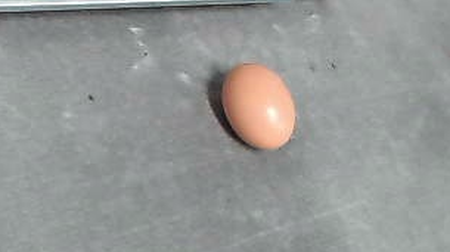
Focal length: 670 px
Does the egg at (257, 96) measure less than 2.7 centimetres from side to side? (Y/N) N
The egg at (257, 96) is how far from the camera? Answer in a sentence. Relative to the camera, the egg at (257, 96) sits at a depth of 42.3 centimetres.
